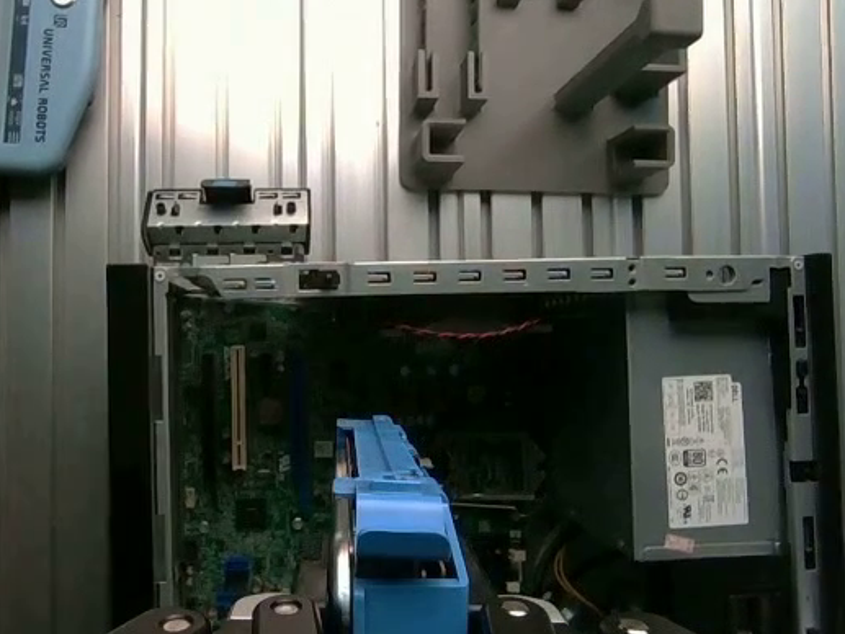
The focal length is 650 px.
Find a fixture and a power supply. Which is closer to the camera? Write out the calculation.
Fixture: at (548, 62), depth ~ 48.9 cm
Power supply: at (703, 455), depth ~ 33.0 cm
Depths: 33.0 < 48.9
Closer: power supply
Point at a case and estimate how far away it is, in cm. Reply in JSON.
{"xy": [468, 276], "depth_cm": 31.3}
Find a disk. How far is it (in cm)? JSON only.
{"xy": [399, 544], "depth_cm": 11.6}
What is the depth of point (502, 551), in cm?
45.9
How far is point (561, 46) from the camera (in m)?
0.490
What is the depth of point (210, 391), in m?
0.454
